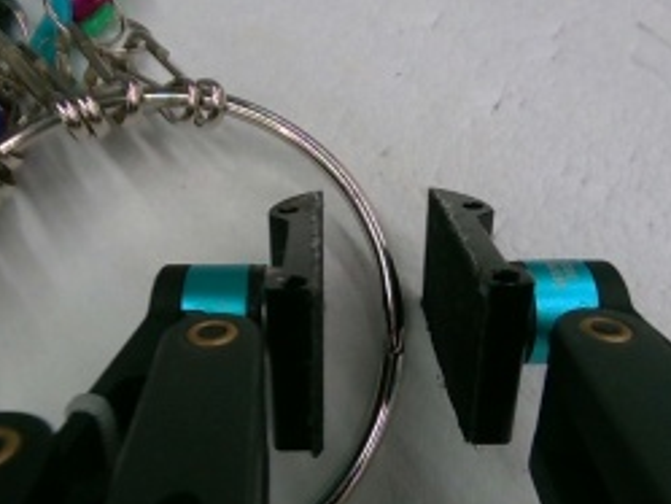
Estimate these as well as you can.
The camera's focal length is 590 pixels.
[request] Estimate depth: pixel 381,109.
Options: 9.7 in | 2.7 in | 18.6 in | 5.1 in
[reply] 5.1 in
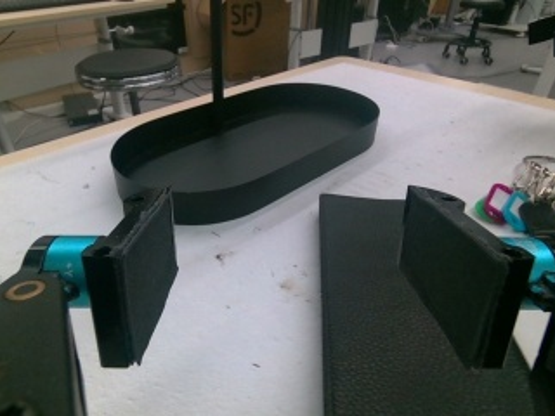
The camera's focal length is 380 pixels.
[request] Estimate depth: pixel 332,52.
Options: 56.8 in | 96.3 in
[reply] 56.8 in
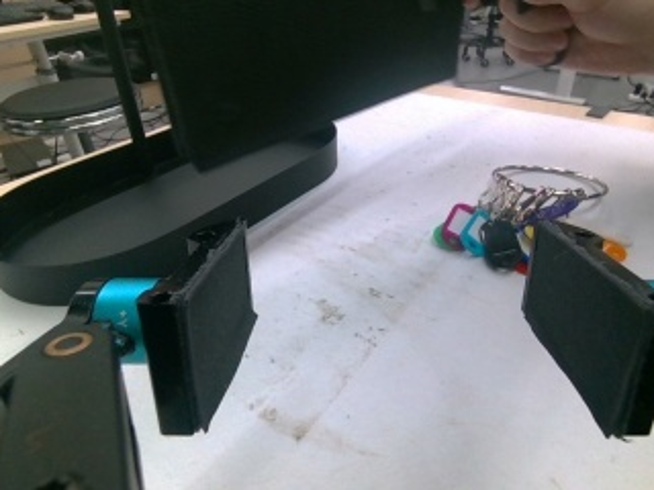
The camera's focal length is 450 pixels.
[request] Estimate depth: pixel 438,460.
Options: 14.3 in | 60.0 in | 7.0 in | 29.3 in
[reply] 7.0 in
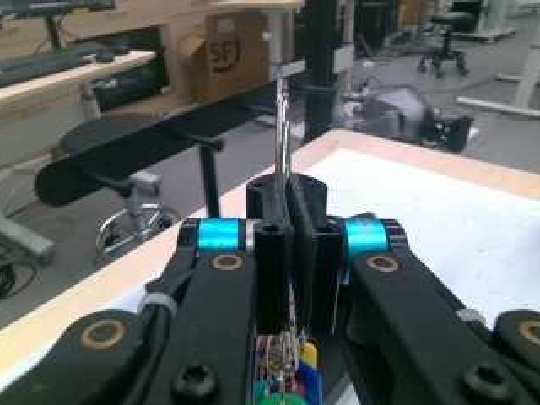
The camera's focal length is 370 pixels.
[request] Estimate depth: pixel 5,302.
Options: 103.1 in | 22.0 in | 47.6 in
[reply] 47.6 in
